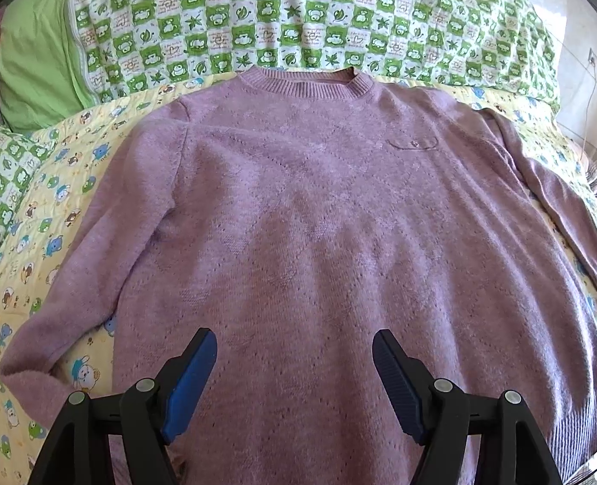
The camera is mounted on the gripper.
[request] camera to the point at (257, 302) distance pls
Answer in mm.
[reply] 174 mm, roughly.
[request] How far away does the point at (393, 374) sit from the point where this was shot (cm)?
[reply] Around 8.3 cm.
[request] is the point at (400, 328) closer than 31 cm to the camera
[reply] Yes
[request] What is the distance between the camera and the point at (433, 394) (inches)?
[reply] Roughly 2.5 in.
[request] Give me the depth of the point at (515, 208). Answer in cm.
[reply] 24.4 cm.
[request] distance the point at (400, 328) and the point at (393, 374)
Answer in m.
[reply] That's roughly 0.099 m.
